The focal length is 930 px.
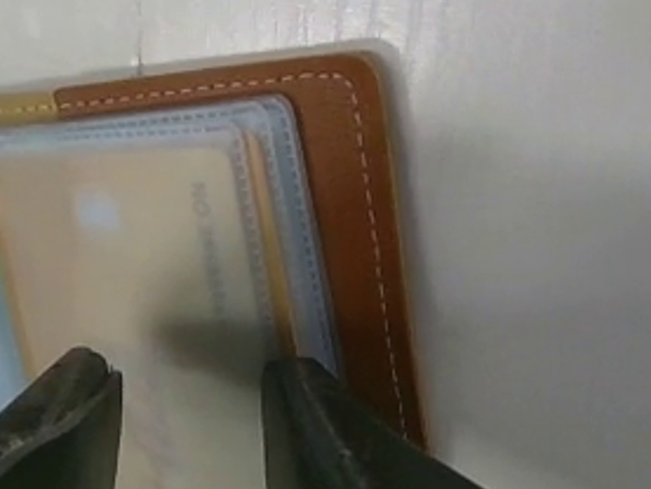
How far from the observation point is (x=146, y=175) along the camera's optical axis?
0.475 ft

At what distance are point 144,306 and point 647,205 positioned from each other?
7.9 cm

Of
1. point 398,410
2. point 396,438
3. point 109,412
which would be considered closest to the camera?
point 396,438

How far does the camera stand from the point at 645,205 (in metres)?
0.126

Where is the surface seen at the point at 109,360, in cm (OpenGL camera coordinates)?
(-3.8, -2.1, -16.0)

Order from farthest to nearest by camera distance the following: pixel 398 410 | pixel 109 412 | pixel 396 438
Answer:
pixel 398 410, pixel 109 412, pixel 396 438

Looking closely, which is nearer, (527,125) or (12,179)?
(527,125)

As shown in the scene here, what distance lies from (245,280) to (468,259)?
0.034 m

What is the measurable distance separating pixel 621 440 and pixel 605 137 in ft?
0.152

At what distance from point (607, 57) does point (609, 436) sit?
0.056m

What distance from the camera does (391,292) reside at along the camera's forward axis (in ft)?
0.455

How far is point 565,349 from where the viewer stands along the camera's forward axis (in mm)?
137

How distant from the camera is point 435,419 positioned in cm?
14.9

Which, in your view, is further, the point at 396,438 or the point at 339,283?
the point at 339,283

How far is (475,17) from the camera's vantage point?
0.124 metres

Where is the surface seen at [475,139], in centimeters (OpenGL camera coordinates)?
(2.0, 1.4, -13.0)

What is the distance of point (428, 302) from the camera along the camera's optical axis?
5.56 inches

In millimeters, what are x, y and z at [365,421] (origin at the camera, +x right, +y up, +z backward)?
(5, -21, -109)

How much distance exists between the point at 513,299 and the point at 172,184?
0.054 metres

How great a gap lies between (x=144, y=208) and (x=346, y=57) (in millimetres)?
41

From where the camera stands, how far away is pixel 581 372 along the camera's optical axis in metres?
0.138

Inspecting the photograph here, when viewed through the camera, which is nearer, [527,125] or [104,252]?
[527,125]

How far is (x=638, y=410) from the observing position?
5.41 inches
